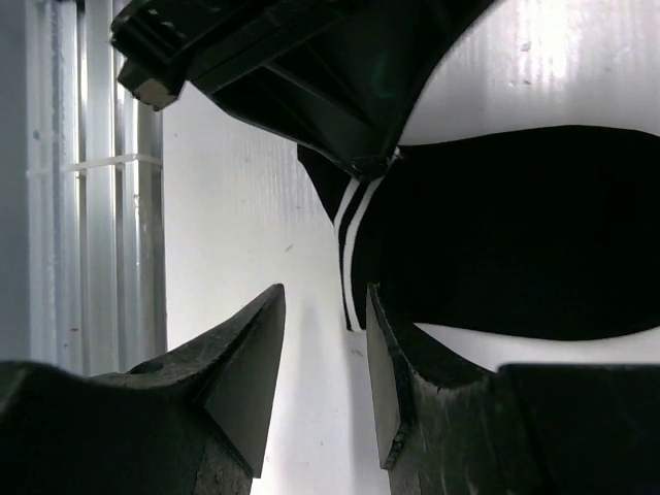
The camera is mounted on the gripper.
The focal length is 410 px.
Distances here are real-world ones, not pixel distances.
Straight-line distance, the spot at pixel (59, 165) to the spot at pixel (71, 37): 0.078 meters.
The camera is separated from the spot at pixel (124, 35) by 0.077 meters.
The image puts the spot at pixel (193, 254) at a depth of 0.216 meters.
